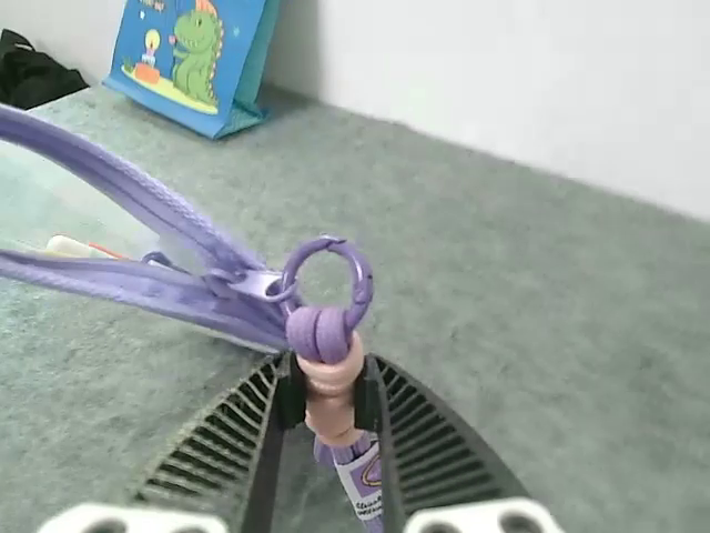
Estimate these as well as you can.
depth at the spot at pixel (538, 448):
0.274 m
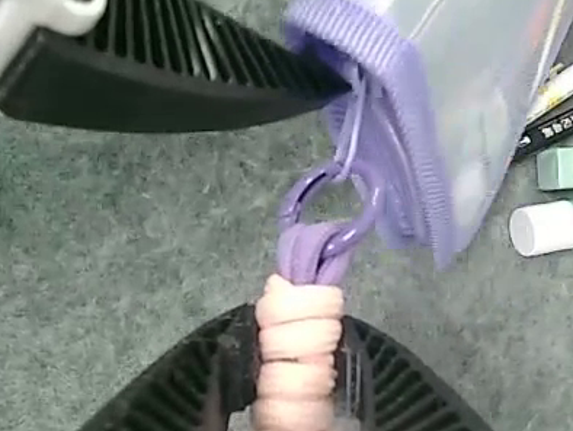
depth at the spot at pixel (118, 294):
0.242 m
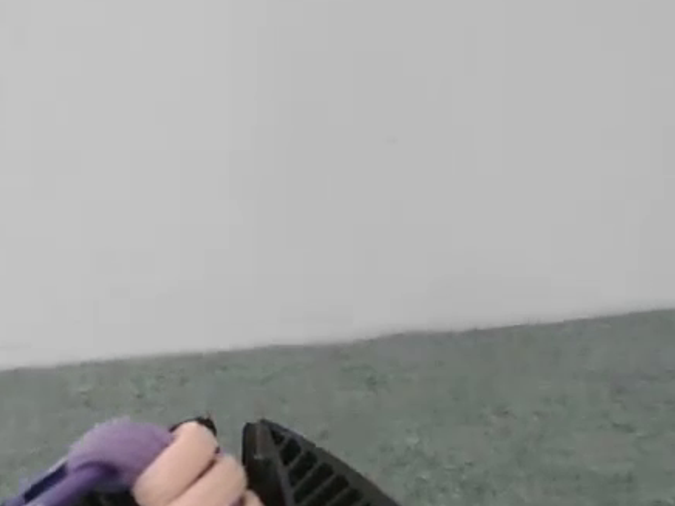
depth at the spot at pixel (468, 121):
0.448 m
